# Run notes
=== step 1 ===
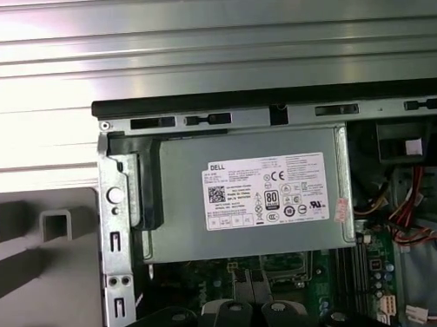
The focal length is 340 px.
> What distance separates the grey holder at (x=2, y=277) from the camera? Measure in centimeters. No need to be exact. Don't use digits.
thirty-one centimetres
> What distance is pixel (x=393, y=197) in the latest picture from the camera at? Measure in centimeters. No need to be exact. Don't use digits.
thirty-six centimetres
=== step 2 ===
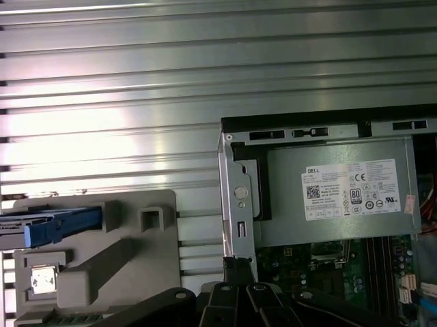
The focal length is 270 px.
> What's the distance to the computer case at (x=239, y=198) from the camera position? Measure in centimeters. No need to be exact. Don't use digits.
twenty centimetres
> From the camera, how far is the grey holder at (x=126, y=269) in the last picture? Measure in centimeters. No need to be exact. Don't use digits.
thirty-six centimetres
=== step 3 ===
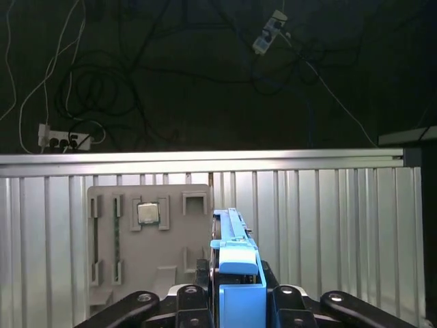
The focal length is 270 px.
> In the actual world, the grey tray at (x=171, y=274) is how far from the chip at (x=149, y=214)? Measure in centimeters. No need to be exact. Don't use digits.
eleven centimetres
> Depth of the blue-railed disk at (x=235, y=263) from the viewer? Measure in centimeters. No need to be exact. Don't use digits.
thirteen centimetres
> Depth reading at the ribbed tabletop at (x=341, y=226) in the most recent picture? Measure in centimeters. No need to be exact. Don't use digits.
fifty-one centimetres
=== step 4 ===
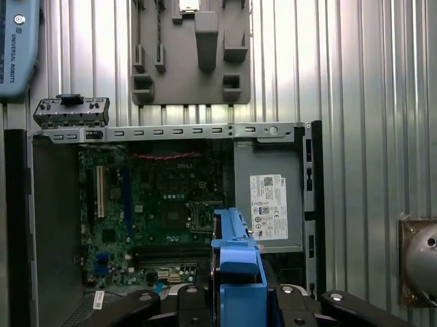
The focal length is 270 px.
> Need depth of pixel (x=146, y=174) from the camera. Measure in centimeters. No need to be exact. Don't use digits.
forty-six centimetres
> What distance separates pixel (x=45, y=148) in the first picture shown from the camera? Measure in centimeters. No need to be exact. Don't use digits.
thirty-eight centimetres
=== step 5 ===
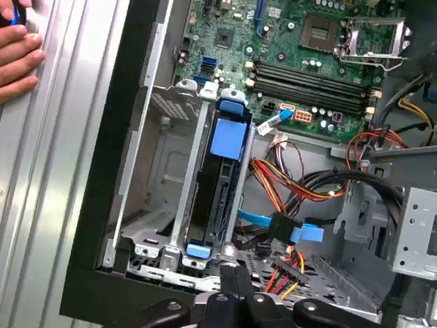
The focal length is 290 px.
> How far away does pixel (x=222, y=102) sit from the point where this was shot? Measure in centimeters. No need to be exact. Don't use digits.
twenty centimetres
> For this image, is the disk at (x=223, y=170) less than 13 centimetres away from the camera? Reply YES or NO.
NO
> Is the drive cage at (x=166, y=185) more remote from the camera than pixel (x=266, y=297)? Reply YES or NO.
YES
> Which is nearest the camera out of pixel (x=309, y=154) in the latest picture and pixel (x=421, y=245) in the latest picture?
pixel (x=421, y=245) in the latest picture
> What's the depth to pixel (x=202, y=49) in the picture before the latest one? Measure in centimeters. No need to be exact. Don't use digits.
forty centimetres
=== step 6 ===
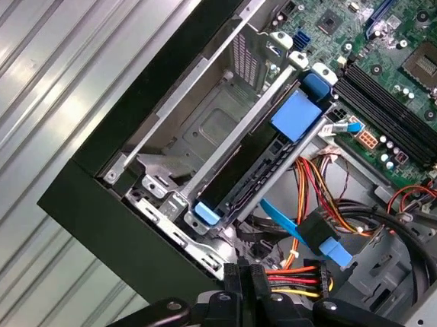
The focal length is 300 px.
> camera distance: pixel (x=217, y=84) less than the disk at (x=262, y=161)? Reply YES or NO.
NO
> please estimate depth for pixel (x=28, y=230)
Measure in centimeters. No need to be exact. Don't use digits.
thirty-seven centimetres
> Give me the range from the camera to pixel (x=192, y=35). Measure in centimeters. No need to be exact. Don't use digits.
seventeen centimetres
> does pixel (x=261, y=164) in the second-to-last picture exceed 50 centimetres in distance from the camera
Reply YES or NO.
NO
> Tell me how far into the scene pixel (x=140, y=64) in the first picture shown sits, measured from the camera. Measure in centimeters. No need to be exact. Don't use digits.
thirty-eight centimetres
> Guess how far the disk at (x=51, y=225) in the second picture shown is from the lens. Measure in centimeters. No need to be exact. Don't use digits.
twenty-three centimetres
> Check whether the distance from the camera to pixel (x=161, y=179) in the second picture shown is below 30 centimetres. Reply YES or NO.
NO
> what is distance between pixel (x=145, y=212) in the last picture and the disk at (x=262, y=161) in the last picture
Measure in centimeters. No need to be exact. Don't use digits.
eight centimetres
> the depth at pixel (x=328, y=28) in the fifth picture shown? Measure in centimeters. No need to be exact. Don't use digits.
thirty-five centimetres
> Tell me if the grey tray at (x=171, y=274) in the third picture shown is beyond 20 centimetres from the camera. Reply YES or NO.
YES
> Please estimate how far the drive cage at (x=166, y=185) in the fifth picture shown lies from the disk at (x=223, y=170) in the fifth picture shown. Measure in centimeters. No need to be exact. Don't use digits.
seventeen centimetres
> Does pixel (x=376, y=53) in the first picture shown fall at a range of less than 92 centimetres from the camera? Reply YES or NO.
YES
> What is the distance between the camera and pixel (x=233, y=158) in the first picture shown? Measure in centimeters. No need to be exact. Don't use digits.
twenty-two centimetres
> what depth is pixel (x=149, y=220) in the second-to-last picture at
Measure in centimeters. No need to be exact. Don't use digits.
twenty-eight centimetres
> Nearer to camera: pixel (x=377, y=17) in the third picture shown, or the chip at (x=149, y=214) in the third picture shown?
the chip at (x=149, y=214) in the third picture shown
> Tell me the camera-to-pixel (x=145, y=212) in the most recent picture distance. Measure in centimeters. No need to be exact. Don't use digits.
eighteen centimetres
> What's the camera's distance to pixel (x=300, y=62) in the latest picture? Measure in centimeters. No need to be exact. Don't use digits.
eighteen centimetres
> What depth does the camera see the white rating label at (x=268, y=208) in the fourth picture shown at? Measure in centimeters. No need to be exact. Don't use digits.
thirty-two centimetres
